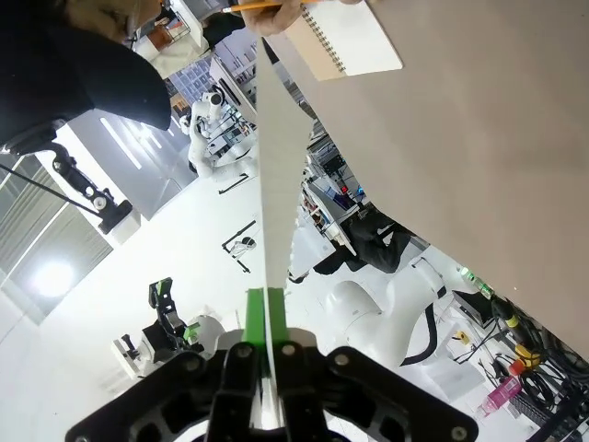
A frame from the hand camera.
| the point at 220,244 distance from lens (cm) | 309 |
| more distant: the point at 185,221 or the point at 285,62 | point at 185,221 |
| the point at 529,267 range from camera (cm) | 32 |
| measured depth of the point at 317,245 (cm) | 262 |
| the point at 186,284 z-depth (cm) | 313 |
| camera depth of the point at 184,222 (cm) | 319 |
